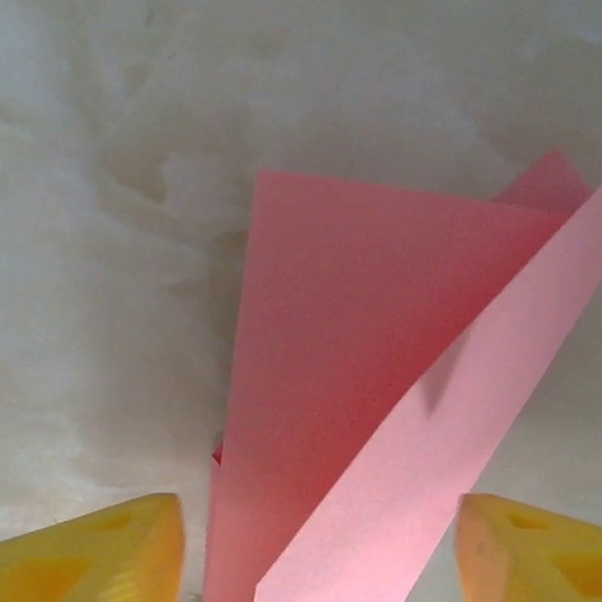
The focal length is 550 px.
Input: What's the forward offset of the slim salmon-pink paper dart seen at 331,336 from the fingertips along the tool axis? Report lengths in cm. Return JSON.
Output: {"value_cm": 2.4}
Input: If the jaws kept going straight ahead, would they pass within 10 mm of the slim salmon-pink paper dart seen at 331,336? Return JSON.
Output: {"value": false}
